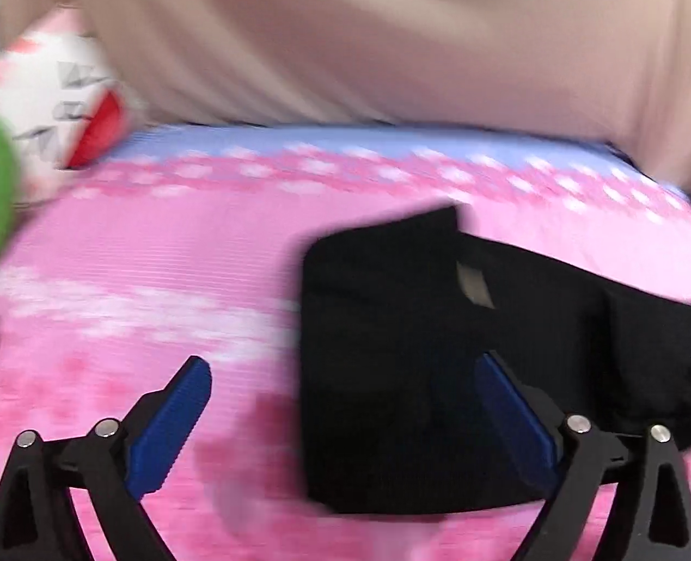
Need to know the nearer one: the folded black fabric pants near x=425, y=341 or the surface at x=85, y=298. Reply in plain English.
Comparing the folded black fabric pants near x=425, y=341 with the surface at x=85, y=298, the nearer to the camera is the folded black fabric pants near x=425, y=341.
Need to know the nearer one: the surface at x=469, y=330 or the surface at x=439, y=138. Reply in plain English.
Comparing the surface at x=469, y=330 with the surface at x=439, y=138, the nearer to the camera is the surface at x=469, y=330.
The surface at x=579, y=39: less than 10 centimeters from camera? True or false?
False
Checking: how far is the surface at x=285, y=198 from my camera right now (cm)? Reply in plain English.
By my estimate, the surface at x=285, y=198 is 40.0 centimeters from the camera.
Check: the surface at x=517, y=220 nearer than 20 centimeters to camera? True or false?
False
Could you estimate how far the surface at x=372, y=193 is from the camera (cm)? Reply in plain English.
By my estimate, the surface at x=372, y=193 is 40.5 centimeters from the camera.
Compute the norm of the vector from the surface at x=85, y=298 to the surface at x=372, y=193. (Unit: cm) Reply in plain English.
From the surface at x=85, y=298 to the surface at x=372, y=193 it is 36.2 centimeters.
